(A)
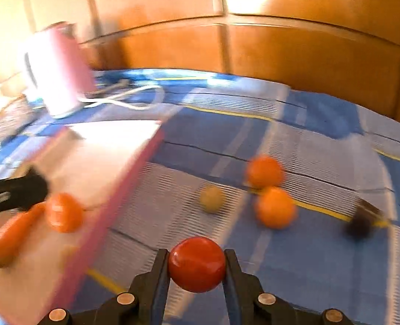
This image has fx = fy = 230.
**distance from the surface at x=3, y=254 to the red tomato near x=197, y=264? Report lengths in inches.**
8.7 inches

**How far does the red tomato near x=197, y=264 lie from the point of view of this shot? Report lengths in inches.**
3.8 inches

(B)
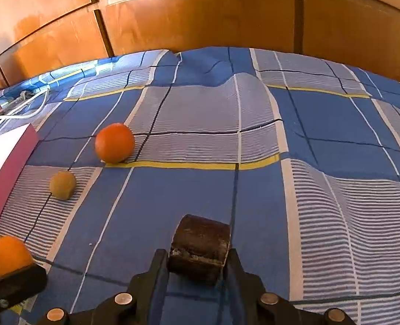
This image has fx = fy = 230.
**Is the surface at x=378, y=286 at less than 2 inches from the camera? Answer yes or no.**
no

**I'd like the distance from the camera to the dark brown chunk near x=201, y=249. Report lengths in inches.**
4.2 inches

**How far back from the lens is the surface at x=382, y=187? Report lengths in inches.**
6.1 inches

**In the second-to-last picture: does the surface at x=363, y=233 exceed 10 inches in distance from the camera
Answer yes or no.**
no

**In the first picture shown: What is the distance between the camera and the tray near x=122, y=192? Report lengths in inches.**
9.0 inches

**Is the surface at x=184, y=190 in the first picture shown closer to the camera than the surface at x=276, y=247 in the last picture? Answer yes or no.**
no

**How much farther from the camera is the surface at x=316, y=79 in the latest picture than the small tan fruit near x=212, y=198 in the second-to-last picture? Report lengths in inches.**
3.2 inches

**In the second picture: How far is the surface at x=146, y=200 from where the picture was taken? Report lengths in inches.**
6.7 inches

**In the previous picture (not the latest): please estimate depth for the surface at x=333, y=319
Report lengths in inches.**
2.1 inches

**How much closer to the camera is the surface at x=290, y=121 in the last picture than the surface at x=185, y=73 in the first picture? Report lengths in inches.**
11.9 inches

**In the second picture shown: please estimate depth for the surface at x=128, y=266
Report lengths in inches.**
5.1 inches

